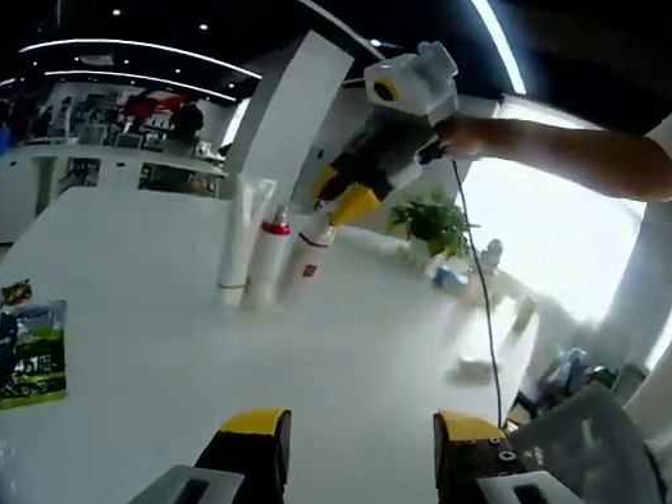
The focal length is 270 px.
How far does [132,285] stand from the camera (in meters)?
0.316

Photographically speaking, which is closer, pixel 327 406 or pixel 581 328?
pixel 327 406

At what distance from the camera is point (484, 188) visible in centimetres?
220.3

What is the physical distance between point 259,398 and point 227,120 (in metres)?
6.398

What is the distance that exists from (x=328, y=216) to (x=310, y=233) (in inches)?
0.97

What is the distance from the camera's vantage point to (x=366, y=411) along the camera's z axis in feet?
0.873

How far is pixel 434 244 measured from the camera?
3.379ft

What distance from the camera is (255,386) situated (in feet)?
0.815

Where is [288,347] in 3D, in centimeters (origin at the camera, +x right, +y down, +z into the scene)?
(-6.4, 12.2, 33.5)

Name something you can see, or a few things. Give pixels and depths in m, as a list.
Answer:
- white bottle (310, 251): 0.268 m

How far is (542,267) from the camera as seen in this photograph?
1779mm

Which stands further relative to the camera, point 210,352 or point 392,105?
point 210,352

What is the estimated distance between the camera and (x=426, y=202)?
1129 millimetres

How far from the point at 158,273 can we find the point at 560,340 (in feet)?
8.198

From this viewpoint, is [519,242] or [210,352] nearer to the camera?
[210,352]

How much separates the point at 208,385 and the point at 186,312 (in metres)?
0.130

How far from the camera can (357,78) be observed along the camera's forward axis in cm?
324.6

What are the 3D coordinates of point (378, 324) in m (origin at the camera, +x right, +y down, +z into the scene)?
(0.079, 0.136, 0.496)
